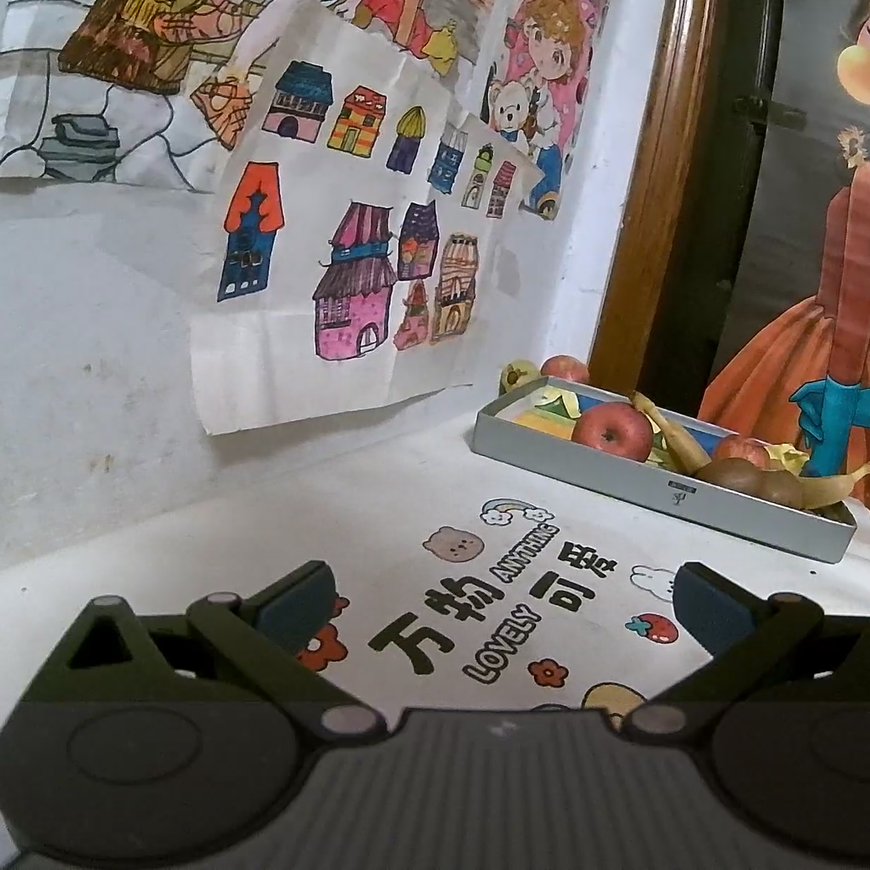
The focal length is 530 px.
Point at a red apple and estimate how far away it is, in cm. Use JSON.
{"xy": [613, 431], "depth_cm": 43.5}
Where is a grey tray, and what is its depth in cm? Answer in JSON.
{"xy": [643, 481], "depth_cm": 42.2}
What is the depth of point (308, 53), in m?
0.229
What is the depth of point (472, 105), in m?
0.397
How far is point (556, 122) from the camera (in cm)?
55.2
